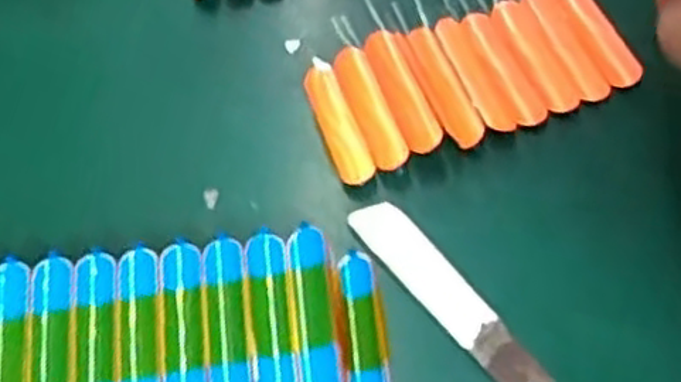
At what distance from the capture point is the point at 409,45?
0.41 m

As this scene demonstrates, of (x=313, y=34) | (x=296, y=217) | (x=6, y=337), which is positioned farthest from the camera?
(x=313, y=34)

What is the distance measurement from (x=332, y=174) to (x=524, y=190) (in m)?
0.08

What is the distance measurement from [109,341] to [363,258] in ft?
0.34

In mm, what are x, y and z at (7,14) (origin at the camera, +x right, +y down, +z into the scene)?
(-158, -84, 451)

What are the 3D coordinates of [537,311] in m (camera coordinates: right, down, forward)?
(0.077, 0.047, 0.369)

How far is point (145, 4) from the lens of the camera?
0.45 meters

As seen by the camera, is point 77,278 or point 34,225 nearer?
point 77,278

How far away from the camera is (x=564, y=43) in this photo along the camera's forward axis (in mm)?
423

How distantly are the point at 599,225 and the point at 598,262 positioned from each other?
17 millimetres

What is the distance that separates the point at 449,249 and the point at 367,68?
0.09m

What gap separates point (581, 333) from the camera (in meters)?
0.36

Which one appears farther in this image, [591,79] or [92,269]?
[591,79]

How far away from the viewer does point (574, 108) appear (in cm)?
40.6

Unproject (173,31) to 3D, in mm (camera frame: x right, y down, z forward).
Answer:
(-79, -75, 447)

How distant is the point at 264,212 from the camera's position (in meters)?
0.40

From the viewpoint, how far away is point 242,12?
1.467 ft

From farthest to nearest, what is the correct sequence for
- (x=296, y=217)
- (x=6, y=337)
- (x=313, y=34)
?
1. (x=313, y=34)
2. (x=296, y=217)
3. (x=6, y=337)

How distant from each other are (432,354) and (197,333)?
9.1 cm

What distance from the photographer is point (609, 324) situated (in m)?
0.37

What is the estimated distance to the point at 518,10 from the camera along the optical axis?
0.43m

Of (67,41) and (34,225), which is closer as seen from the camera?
(34,225)

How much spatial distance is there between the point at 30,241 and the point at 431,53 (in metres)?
0.19
